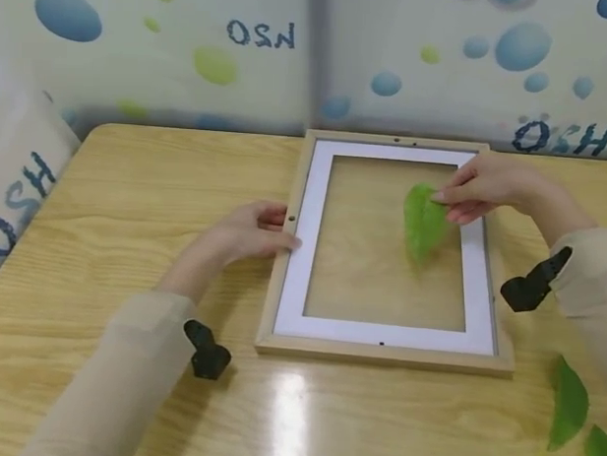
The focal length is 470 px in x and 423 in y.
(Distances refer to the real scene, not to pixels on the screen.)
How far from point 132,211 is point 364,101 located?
32.5 cm

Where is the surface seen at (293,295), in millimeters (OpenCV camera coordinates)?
(-9, 76, 477)

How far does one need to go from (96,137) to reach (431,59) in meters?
0.452

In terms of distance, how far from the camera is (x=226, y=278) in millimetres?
512

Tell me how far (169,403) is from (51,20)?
0.485 metres

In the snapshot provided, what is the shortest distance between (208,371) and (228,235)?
5.15 inches

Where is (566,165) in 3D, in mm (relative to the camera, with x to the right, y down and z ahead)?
(359, -95, 607)

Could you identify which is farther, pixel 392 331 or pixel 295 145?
pixel 295 145

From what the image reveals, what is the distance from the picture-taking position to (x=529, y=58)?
51.3 cm

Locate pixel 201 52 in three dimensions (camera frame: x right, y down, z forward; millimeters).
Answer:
(-122, -234, 574)

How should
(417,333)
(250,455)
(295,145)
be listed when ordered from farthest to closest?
(295,145) → (417,333) → (250,455)

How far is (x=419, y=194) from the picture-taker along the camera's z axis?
1.594 feet

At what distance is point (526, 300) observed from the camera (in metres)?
0.378

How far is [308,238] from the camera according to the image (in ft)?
1.695

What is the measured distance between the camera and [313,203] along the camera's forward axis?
1.783 ft

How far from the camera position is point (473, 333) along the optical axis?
1.432ft

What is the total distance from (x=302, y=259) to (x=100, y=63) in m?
0.388

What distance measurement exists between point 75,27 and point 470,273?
545 millimetres

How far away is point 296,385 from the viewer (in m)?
0.432

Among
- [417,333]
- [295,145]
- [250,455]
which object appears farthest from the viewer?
[295,145]

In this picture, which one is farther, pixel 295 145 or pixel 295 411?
pixel 295 145

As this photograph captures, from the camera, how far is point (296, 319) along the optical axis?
0.461 m

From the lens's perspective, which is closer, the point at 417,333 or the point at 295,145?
the point at 417,333
